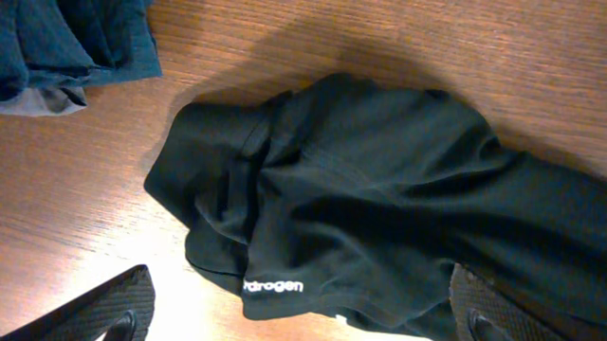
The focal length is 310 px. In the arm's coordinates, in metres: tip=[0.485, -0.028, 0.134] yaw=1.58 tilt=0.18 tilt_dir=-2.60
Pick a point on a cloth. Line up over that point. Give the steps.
Cloth: at (77, 43)
Spot straight below the gripper: (319, 174)
Offset right in the image ≈ -0.131 m
Offset up in the image ≈ 0.077 m
Image right, in the arm's axes = (cos(yaw), sin(yaw)) = (cos(1.58), sin(1.58)) = (-0.009, 1.000)
Image up, in the arm's axes = (-sin(yaw), cos(yaw)) = (-1.000, -0.009)
Move = offset right × image right + offset up × image up = -0.131 × (-0.009, 1.000) + 0.077 × (-1.000, -0.009) = (-0.076, -0.132) m
Goal = tip + move = (0.485, -0.028) + (-0.076, -0.132) = (0.409, -0.160) m
Length of the move = √((-0.076)² + (-0.132)²) = 0.152 m
Lined up already (within 0.02 m)? 0.152 ≥ 0.02, so no
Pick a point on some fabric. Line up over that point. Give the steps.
Fabric: at (344, 188)
Spot straight below the gripper: (319, 174)
Offset right in the image ≈ 0.017 m
Offset up in the image ≈ -0.013 m
Image right, in the arm's axes = (cos(yaw), sin(yaw)) = (cos(1.58), sin(1.58)) = (-0.009, 1.000)
Image up, in the arm's axes = (-sin(yaw), cos(yaw)) = (-1.000, -0.009)
Move = offset right × image right + offset up × image up = 0.017 × (-0.009, 1.000) + (-0.013) × (-1.000, -0.009) = (0.013, 0.017) m
Goal = tip + move = (0.485, -0.028) + (0.013, 0.017) = (0.498, -0.011) m
Length of the move = √(0.013² + 0.017²) = 0.021 m
Lined up already (within 0.02 m)? 0.021 ≥ 0.02, so no
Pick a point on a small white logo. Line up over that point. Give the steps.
Small white logo: at (281, 285)
Spot straight below the gripper: (319, 174)
Offset right in the image ≈ -0.026 m
Offset up in the image ≈ -0.080 m
Image right, in the arm's axes = (cos(yaw), sin(yaw)) = (cos(1.58), sin(1.58)) = (-0.009, 1.000)
Image up, in the arm's axes = (-sin(yaw), cos(yaw)) = (-1.000, -0.009)
Move = offset right × image right + offset up × image up = -0.026 × (-0.009, 1.000) + (-0.080) × (-1.000, -0.009) = (0.080, -0.025) m
Goal = tip + move = (0.485, -0.028) + (0.080, -0.025) = (0.565, -0.053) m
Length of the move = √(0.080² + (-0.025)²) = 0.084 m
Lined up already (within 0.02 m)? 0.084 ≥ 0.02, so no
